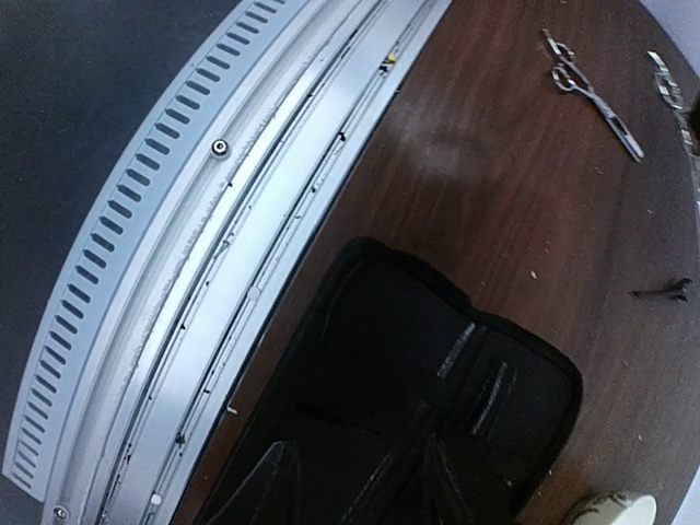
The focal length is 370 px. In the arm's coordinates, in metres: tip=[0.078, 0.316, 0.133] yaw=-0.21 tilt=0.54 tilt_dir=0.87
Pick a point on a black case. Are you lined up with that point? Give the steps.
Black case: pixel (392, 366)
Spot straight below the gripper: (305, 368)
Gap right in the image ≈ 0.053 m
Gap up in the image ≈ -0.003 m
Image right, in the arm's axes = (cos(yaw), sin(yaw)) = (cos(-0.21), sin(-0.21)) = (0.978, -0.208)
Image up, in the arm's axes = (-sin(yaw), cos(yaw)) = (0.208, 0.978)
Move = gap right * image right + gap up * image up = 0.053 * (0.978, -0.208) + (-0.003) * (0.208, 0.978) = (0.051, -0.014) m
New position = tip + move = (0.078, 0.316) + (0.051, -0.014) = (0.129, 0.302) m
Length of the move = sqrt(0.051^2 + (-0.014)^2) = 0.053 m
Lined up (within 0.02 m)? 0.053 >= 0.02, so no
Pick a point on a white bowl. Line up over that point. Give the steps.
White bowl: pixel (616, 508)
Spot straight below the gripper: (305, 368)
Gap right in the image ≈ 0.253 m
Gap up in the image ≈ -0.161 m
Image right, in the arm's axes = (cos(yaw), sin(yaw)) = (cos(-0.21), sin(-0.21)) = (0.978, -0.208)
Image up, in the arm's axes = (-sin(yaw), cos(yaw)) = (0.208, 0.978)
Move = gap right * image right + gap up * image up = 0.253 * (0.978, -0.208) + (-0.161) * (0.208, 0.978) = (0.214, -0.210) m
New position = tip + move = (0.078, 0.316) + (0.214, -0.210) = (0.292, 0.106) m
Length of the move = sqrt(0.214^2 + (-0.210)^2) = 0.300 m
Lined up to begin with (within 0.02 m)? 0.300 >= 0.02, so no
